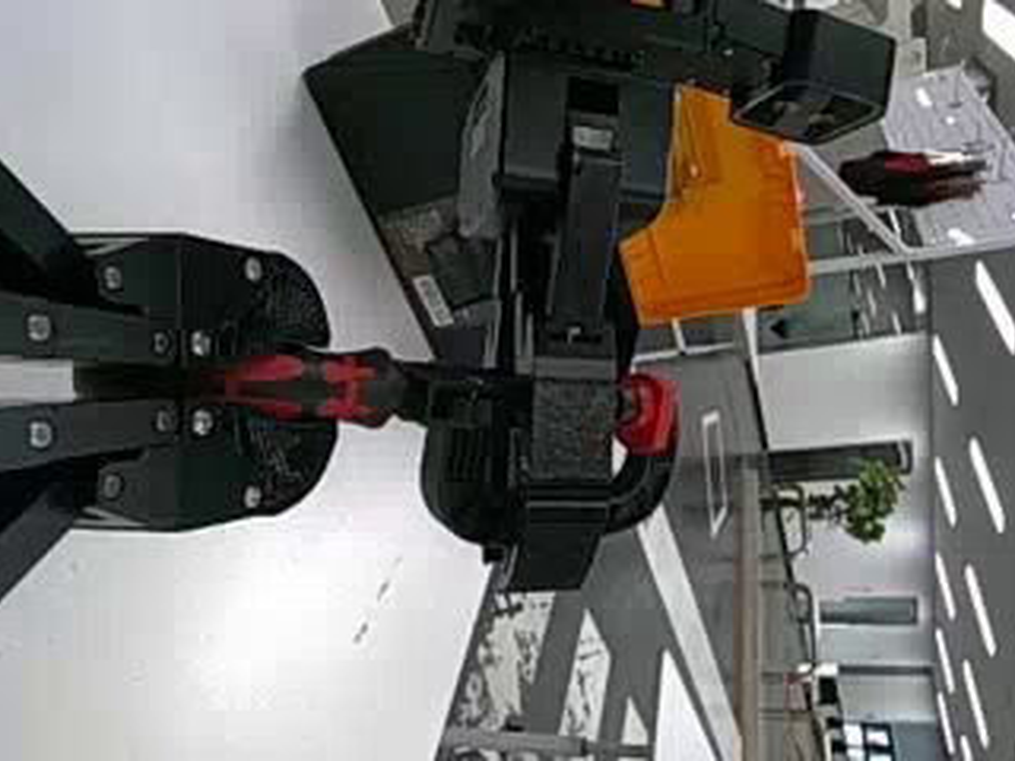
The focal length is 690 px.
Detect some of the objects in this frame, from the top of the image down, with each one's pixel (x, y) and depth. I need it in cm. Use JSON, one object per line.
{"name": "orange plastic bin", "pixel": [731, 236], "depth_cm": 70.5}
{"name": "green potted plant", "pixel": [861, 505], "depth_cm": 782.8}

